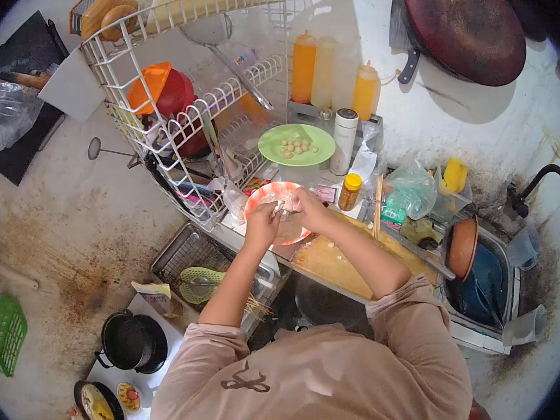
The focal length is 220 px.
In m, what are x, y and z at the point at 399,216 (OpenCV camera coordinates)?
(0.372, 0.017, 0.595)

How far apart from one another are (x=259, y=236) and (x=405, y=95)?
0.557 m

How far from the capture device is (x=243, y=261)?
1.329 ft

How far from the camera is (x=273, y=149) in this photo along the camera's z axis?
55.0 centimetres

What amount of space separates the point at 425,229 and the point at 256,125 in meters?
0.679

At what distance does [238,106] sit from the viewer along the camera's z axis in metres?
0.788

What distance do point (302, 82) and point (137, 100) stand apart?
1.536 feet

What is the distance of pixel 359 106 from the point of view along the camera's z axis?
549 millimetres

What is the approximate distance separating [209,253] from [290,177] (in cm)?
45.3

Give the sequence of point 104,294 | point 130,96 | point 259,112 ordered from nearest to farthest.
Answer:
point 130,96, point 104,294, point 259,112

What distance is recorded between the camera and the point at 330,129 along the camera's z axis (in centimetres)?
57.6

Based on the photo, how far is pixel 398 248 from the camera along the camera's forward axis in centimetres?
51.3

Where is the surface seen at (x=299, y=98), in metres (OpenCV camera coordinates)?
(0.067, -0.358, 0.622)

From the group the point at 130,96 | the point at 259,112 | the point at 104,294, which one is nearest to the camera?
the point at 130,96

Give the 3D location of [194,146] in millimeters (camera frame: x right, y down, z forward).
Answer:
(-274, -206, 635)

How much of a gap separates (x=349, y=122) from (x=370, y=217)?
28.6 centimetres

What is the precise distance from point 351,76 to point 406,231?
47.1 cm

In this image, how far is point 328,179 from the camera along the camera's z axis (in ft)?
2.283

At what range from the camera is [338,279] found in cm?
49.4

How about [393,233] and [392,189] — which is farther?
[392,189]

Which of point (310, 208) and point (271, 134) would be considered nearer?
point (310, 208)

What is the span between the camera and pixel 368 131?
1.767 ft

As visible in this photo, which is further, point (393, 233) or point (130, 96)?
point (393, 233)
